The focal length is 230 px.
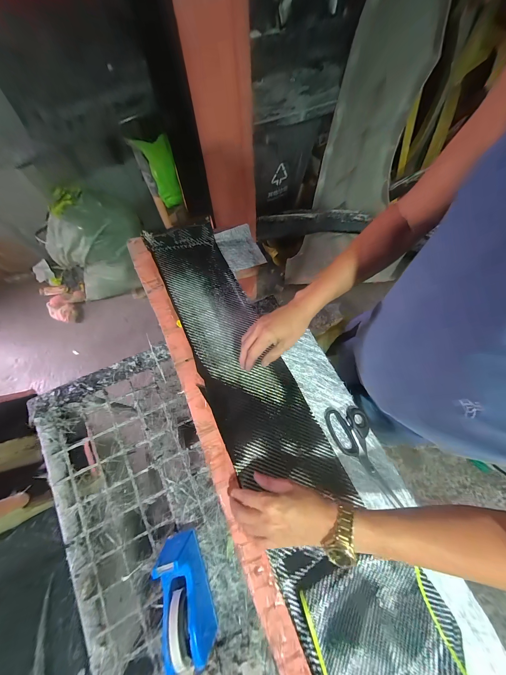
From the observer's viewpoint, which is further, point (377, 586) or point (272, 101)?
point (272, 101)

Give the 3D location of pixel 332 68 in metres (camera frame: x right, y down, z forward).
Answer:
(0.295, -0.998, 0.859)

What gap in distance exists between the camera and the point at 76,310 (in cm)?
136.2

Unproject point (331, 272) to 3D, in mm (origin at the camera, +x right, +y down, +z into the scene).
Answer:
(130, -109, 386)

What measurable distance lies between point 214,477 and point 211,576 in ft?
0.696

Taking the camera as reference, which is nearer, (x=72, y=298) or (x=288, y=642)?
(x=288, y=642)

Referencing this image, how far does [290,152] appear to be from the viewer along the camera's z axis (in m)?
1.031

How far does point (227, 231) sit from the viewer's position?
603 millimetres

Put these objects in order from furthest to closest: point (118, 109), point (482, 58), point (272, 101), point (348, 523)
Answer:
point (482, 58) → point (272, 101) → point (118, 109) → point (348, 523)

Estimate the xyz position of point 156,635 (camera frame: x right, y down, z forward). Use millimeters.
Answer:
(-172, 533, 415)

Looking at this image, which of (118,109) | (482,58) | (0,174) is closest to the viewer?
(118,109)

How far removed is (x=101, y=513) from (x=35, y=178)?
136.4 cm

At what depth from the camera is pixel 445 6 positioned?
77.7cm

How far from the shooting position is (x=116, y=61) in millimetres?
604

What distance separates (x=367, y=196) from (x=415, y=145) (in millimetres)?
502

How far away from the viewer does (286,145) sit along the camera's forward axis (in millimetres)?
983

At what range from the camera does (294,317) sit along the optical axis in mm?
386

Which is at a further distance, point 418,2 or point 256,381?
point 418,2

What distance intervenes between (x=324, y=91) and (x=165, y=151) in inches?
25.72

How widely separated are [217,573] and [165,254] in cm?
68.1

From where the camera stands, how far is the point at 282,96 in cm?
82.2

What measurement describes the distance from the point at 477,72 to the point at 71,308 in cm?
258.5

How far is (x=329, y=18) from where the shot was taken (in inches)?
30.85
